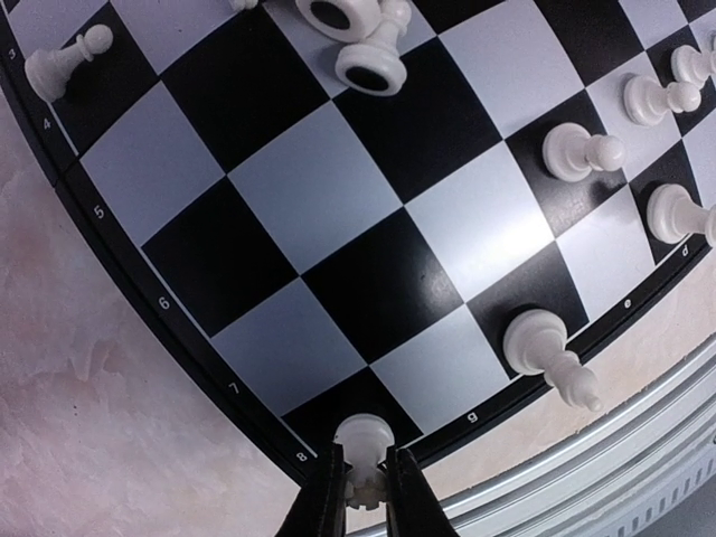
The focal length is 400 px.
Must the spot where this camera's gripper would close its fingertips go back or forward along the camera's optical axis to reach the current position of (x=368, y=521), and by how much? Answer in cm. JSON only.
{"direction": "forward", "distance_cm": 5.2}

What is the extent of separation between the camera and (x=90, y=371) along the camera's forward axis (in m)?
0.121

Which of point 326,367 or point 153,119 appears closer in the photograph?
point 153,119

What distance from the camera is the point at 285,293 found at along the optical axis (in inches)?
3.97

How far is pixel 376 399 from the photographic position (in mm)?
111

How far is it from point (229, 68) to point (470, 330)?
0.094 metres

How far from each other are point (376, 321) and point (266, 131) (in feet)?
0.184

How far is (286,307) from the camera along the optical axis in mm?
102

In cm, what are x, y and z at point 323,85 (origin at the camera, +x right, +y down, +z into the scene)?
(-0.9, -4.4, 8.8)

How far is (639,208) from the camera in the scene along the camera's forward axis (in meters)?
0.101

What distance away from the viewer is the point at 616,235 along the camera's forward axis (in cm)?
10.2

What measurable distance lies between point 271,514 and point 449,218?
13.8cm

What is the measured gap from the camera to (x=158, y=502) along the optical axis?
0.139 m

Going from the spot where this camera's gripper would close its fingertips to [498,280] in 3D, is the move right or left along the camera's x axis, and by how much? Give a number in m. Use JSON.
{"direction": "right", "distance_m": 0.036}

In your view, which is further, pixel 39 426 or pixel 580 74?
pixel 39 426

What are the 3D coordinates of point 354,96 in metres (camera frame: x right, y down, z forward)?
(-0.001, -0.041, 0.089)

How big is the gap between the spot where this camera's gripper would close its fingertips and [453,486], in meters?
0.074

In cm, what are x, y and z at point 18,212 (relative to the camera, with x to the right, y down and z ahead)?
(-12.3, -2.1, 10.4)

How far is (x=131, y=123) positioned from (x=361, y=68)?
61 millimetres

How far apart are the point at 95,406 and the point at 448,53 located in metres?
0.170

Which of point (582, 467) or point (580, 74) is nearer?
point (580, 74)

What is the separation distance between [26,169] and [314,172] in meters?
0.107

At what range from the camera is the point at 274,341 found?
0.343ft

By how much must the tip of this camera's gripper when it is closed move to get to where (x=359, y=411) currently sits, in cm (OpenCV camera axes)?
(-0.1, -0.9, 1.7)

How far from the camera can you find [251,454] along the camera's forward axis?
133 mm
